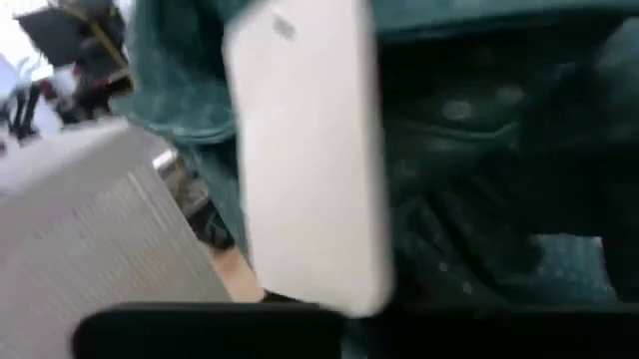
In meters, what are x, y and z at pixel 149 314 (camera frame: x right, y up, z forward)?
(-0.018, -0.014, 0.034)

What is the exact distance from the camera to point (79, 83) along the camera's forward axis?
7.981 feet

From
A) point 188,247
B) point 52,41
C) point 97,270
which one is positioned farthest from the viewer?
point 52,41

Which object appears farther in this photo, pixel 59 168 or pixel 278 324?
pixel 59 168

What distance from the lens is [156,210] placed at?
0.714ft

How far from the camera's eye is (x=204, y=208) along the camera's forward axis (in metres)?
0.498

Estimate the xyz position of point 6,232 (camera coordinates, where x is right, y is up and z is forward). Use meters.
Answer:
(-0.157, -0.025, 0.159)

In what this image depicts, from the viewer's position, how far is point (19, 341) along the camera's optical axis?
16.8cm

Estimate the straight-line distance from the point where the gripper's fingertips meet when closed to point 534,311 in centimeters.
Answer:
7.6

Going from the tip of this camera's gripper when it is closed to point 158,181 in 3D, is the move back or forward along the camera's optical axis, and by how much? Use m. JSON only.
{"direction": "forward", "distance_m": 0.108}

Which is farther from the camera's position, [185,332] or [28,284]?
[28,284]

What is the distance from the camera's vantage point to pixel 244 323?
0.111 ft

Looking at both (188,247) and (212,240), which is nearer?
(188,247)

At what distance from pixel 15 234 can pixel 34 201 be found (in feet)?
0.059

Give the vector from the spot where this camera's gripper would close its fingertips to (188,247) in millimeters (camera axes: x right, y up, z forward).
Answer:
(-110, -30, 130)

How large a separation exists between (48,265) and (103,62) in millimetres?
2940

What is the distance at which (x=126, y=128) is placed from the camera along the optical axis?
199mm

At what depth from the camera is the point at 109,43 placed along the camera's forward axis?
244.6 cm

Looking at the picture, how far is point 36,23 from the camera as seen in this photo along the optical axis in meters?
2.180

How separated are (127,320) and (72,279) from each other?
0.649 feet

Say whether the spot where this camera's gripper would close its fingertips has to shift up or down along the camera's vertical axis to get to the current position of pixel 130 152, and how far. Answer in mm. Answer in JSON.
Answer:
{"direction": "up", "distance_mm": 38}

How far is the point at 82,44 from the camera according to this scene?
237.5cm

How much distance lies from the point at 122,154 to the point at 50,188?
40 millimetres

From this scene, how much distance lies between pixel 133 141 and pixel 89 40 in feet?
9.564

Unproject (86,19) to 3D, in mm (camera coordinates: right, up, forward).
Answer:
(-1716, 1188, 2329)

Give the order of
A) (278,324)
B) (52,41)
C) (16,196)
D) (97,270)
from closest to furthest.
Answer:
(278,324)
(16,196)
(97,270)
(52,41)

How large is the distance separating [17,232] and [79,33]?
293.7 centimetres
